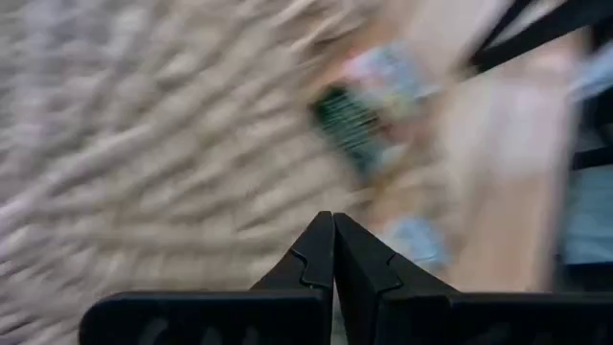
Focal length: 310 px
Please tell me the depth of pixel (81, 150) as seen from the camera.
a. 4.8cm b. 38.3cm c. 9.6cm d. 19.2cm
c.
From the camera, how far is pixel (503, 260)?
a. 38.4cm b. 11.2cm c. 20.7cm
c.
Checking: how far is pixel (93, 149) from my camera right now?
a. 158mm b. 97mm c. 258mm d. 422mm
b.
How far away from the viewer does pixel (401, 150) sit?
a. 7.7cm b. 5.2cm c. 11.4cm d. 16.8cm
d.
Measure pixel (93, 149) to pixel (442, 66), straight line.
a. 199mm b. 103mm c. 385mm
a.
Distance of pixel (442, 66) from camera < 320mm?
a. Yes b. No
a.
